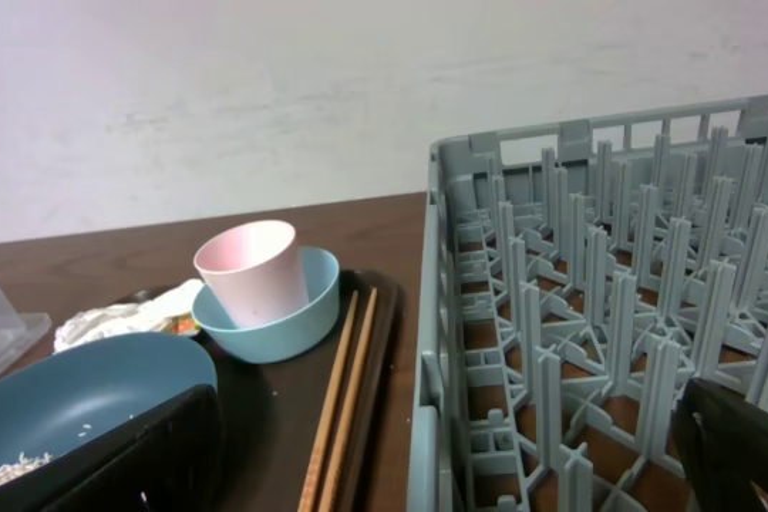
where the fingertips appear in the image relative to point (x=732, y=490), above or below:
above
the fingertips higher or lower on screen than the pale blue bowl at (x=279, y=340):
lower
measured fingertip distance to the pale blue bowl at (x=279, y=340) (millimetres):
280
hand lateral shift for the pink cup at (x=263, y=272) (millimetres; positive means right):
-128
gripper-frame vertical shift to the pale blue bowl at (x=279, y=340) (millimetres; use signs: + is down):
131
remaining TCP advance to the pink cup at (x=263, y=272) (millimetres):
220
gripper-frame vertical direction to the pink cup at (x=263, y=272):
down
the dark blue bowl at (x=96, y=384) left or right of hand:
left
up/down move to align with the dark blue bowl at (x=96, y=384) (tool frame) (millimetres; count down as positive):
157
